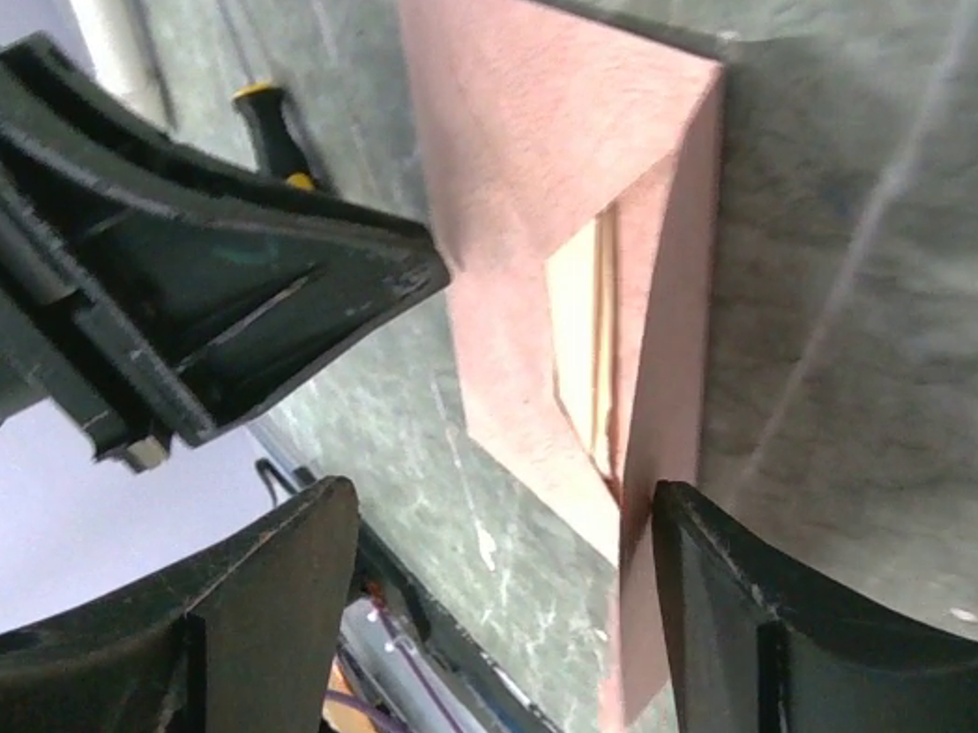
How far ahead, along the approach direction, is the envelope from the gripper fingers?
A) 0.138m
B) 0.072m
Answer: B
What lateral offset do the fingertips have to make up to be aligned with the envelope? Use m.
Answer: right: 0.011m
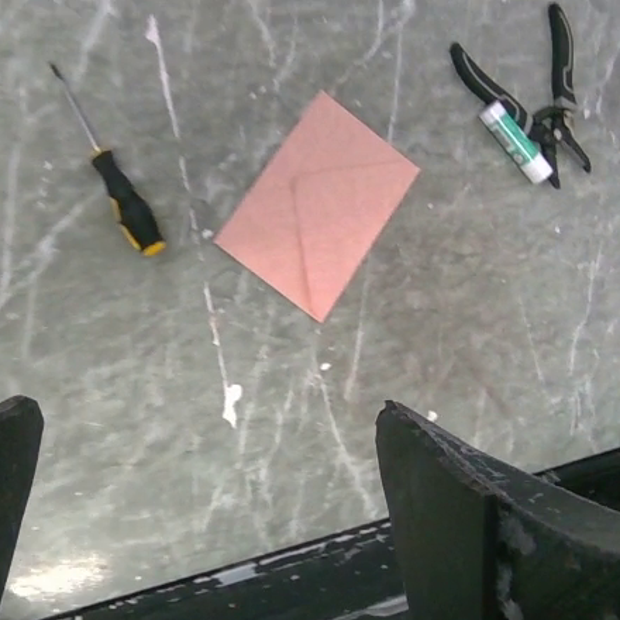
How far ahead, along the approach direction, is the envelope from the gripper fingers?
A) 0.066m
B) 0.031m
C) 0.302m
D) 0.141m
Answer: C
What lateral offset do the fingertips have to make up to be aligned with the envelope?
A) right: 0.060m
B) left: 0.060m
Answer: A
